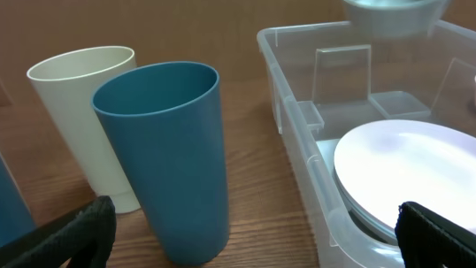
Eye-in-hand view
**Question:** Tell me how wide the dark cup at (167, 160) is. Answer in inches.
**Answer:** about 2.9 inches

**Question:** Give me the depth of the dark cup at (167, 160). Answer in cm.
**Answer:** about 19.0 centimetres

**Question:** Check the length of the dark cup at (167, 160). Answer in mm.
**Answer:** about 174 millimetres

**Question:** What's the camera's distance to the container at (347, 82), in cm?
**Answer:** about 48.5 centimetres

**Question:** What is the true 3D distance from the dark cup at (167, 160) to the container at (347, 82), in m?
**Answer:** about 0.370 metres

